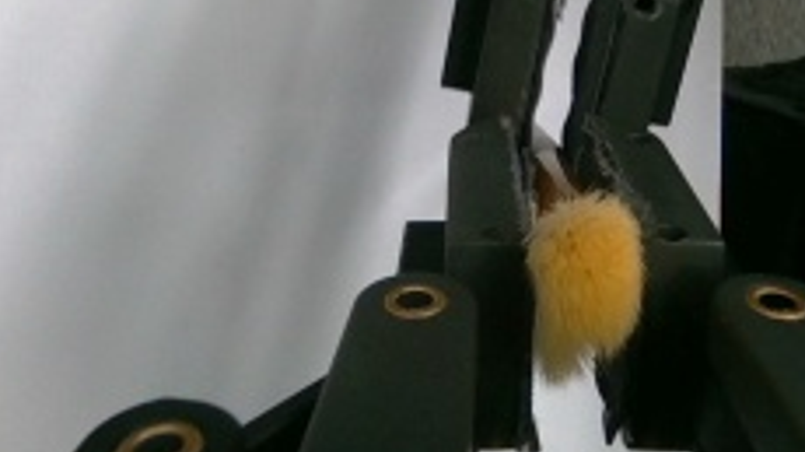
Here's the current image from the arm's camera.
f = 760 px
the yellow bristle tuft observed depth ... 2.9 in
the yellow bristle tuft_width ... 0.4 in
